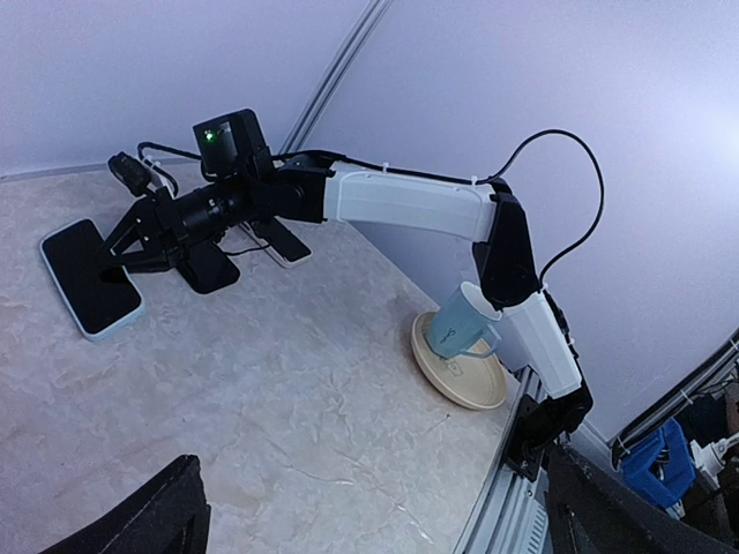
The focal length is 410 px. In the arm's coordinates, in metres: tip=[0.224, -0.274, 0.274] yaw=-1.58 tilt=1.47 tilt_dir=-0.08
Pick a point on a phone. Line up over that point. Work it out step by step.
Phone: at (101, 297)
Where the gripper would land: below the image
Gap right in the image ≈ -0.177 m
Gap up in the image ≈ 0.245 m
Image right, in the arm's axes = (cos(yaw), sin(yaw)) = (cos(-1.58), sin(-1.58)) = (-0.009, -1.000)
Image up, in the arm's axes = (-sin(yaw), cos(yaw)) = (1.000, -0.009)
Move = gap right × image right + gap up × image up = -0.177 × (-0.009, -1.000) + 0.245 × (1.000, -0.009) = (0.247, 0.175) m
Goal = tip + move = (0.224, -0.274) + (0.247, 0.175) = (0.471, -0.099) m
Length of the move = √(0.247² + 0.175²) = 0.303 m
Lined up before the move (within 0.02 m)? 0.303 ≥ 0.02, so no
